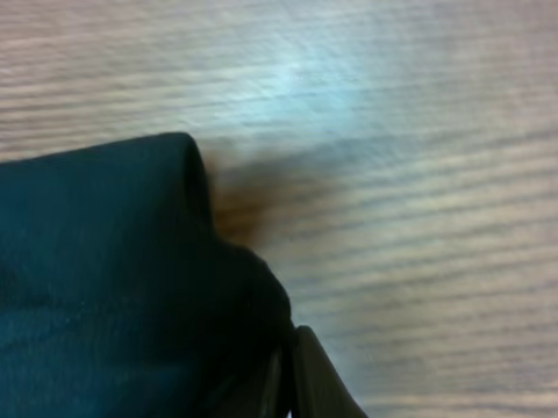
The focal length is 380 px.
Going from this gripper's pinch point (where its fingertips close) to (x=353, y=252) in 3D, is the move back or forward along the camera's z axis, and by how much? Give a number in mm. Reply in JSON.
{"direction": "forward", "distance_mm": 75}

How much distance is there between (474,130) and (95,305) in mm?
160

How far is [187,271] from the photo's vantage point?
104 millimetres

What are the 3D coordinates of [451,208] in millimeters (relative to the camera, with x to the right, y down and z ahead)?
(77, 0, 167)

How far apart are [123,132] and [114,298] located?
0.300 feet

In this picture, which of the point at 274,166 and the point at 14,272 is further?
the point at 274,166

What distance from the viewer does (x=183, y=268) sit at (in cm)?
10.4

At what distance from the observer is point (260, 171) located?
0.168m

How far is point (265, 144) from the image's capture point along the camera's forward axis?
0.166m

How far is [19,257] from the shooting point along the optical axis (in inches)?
4.44

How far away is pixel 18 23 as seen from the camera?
0.165 m

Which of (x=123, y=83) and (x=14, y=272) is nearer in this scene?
(x=14, y=272)

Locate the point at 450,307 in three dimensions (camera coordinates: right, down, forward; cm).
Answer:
(7.9, 4.5, 17.1)

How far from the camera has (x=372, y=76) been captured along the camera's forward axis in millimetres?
162

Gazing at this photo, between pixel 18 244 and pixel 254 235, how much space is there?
8.8 centimetres

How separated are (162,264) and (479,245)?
13.8 centimetres

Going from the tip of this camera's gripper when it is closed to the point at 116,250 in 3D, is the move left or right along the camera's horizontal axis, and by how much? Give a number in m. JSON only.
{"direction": "left", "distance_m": 0.046}

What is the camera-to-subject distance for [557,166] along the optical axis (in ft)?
0.536

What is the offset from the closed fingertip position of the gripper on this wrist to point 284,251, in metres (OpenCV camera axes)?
(0.001, -0.015, 0.076)

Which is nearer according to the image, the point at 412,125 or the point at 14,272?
the point at 14,272

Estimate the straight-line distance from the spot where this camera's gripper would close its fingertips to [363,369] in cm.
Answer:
9.8

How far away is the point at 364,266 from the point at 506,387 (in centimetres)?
8.9

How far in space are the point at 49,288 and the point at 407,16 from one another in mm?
168

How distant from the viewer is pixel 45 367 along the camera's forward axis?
101 mm

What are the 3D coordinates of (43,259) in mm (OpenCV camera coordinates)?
(-68, 15, 110)
